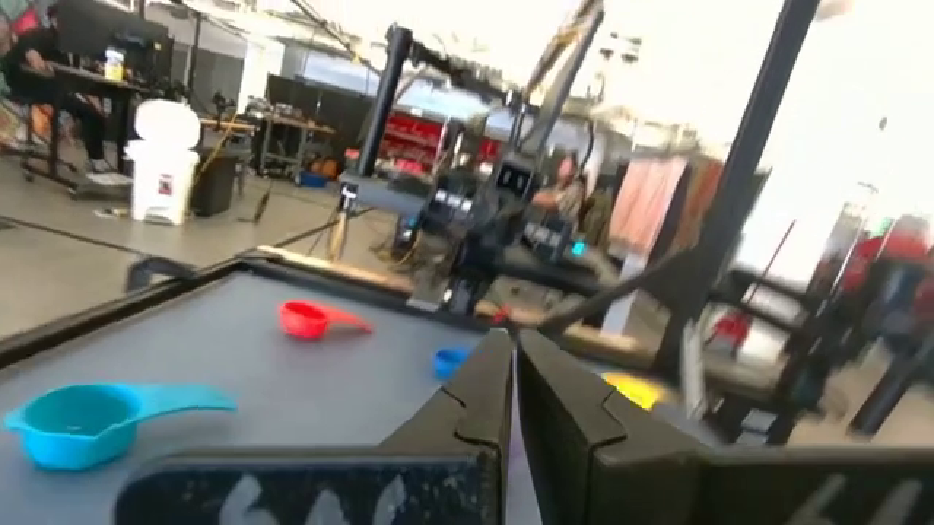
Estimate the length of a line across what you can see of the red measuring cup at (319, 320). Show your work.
Real span: about 11.2 cm
Opposite edges: (280, 320), (364, 320)
Span in the image = 364 - 280 = 84 px
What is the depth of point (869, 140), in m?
3.561
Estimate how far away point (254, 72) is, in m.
4.792
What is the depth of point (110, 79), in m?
3.585
